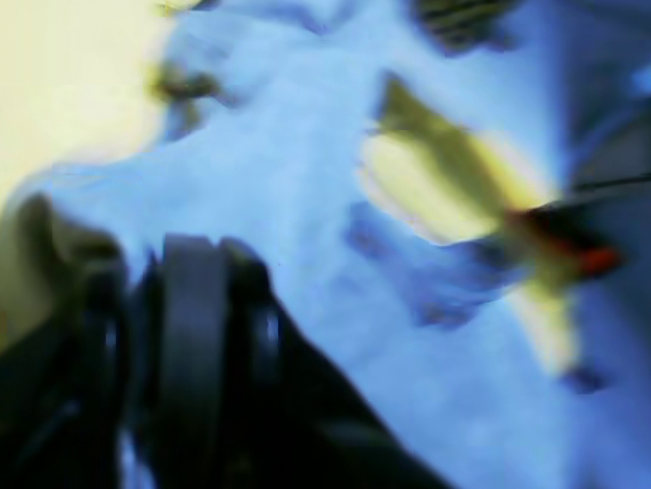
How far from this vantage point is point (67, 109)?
0.347 m

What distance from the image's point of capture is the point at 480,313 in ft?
1.588

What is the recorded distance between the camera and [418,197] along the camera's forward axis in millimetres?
578

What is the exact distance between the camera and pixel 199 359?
0.098 m

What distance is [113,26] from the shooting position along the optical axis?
421 mm

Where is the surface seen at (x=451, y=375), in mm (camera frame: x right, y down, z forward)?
(64, 71, 429)

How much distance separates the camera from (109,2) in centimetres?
43.4

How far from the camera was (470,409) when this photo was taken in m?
0.426

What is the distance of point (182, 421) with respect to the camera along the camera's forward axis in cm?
9.7

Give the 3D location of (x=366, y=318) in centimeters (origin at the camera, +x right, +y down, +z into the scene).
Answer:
(1.8, 3.8, 39.9)

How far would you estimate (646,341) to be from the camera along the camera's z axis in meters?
1.452
